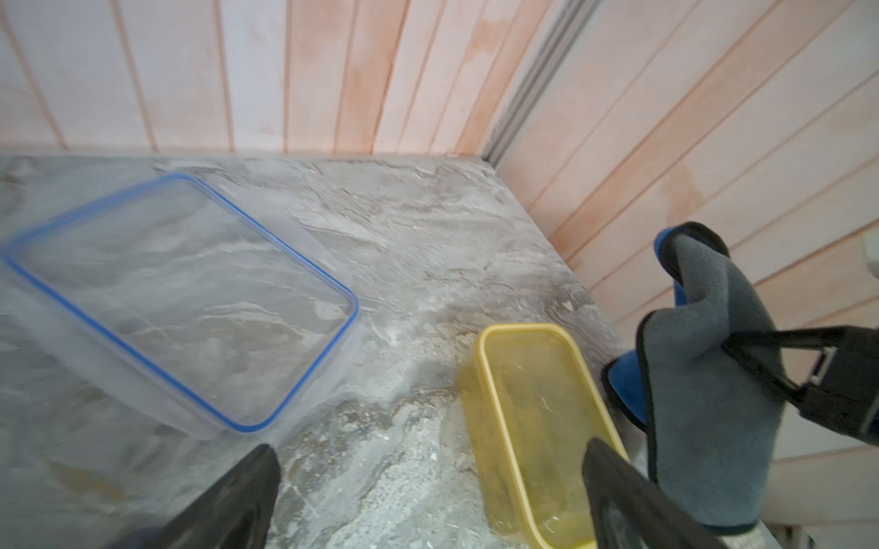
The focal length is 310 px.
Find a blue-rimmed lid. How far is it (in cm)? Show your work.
Location: (163, 269)
Edge pixels: (79, 208), (309, 376)
Span in pixels = √((309 - 79)² + (376 - 208)²) = 285 px
Physical span ≈ 24.1 cm
Depth = focal length × physical span / span in pixels = 310 × 24.1 / 285 = 26.2 cm
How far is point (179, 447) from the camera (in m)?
0.210
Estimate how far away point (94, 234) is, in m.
0.259
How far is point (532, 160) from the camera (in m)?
0.596
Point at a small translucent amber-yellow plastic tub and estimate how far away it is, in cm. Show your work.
Location: (545, 500)
Edge pixels: (474, 451), (611, 421)
Span in pixels = √((611 - 474)² + (451 - 421)²) = 140 px
Physical span ≈ 12.6 cm
Depth = focal length × physical span / span in pixels = 310 × 12.6 / 140 = 27.9 cm
